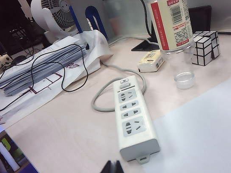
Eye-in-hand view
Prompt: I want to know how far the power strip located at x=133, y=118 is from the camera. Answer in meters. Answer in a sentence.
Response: From the viewpoint of this photo, the power strip located at x=133, y=118 is 0.308 meters away.

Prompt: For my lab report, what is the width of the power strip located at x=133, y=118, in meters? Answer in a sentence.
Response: Width-wise, the power strip located at x=133, y=118 comes in at 0.054 meters.

